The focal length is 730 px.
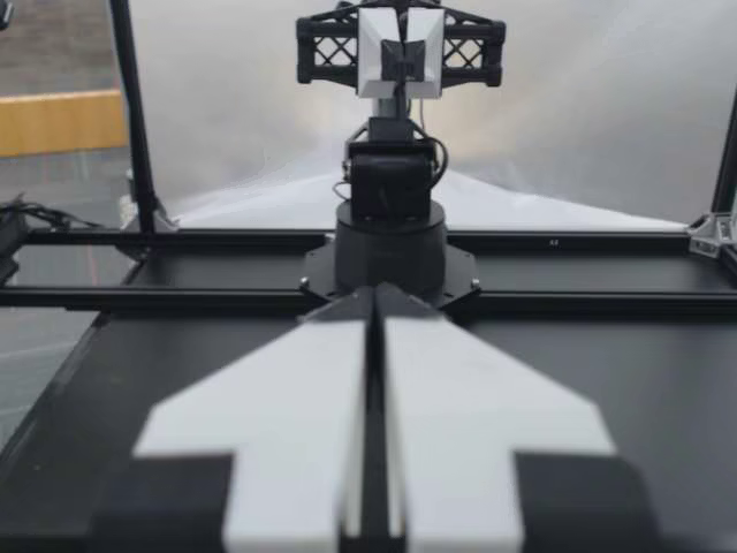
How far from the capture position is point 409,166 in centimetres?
51.2

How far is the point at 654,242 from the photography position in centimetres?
79.9

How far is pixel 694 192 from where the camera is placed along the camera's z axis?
2.701ft

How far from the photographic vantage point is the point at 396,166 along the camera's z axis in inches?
20.20

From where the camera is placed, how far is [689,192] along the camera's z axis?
2.708 feet
